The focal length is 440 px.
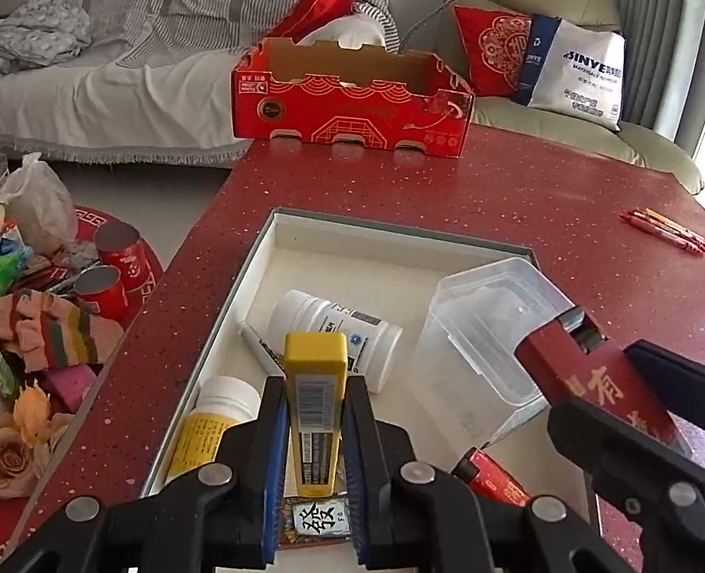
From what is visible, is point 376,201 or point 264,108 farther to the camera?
point 264,108

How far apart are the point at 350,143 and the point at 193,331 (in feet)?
1.141

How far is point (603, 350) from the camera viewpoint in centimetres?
12.2

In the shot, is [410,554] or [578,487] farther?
[578,487]

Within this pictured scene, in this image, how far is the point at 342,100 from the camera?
0.478 m

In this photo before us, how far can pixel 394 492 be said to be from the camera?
7.7 centimetres

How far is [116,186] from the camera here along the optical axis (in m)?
1.263

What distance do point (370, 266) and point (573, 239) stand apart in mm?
243

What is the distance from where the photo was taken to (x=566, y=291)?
35.0 cm

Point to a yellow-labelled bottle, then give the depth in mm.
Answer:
(211, 422), 179 mm

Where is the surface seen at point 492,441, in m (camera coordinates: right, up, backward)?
(0.074, -0.080, -0.208)

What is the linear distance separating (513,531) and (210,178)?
4.786 ft

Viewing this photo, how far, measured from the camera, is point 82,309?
45.2cm

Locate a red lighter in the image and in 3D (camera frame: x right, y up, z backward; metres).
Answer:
[494,478], at (0.069, -0.091, -0.186)

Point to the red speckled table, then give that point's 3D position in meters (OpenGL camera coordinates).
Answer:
(571, 196), at (0.286, 0.115, -0.503)

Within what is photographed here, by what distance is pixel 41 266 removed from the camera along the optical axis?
0.532m

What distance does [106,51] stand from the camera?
1322 millimetres

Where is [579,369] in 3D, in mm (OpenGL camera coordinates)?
(68, -25, -116)

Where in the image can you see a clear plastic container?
(494,337)

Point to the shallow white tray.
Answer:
[259, 255]

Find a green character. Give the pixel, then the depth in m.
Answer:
(317, 521), 0.173 m

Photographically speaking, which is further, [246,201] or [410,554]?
[246,201]

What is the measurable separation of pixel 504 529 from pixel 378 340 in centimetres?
16.2
